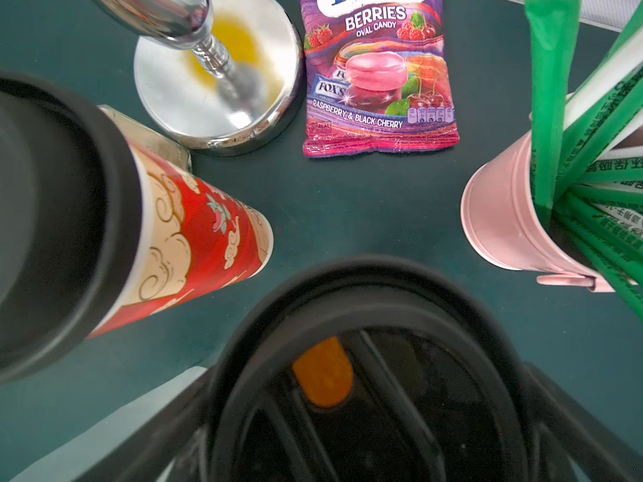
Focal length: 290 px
[INFO] the black lid at (41, 178) camera range: 3.0in
[INFO] in-plane offset from the gripper's centerline to the black lid at (41, 178): Left: 3.4in / up: 2.5in
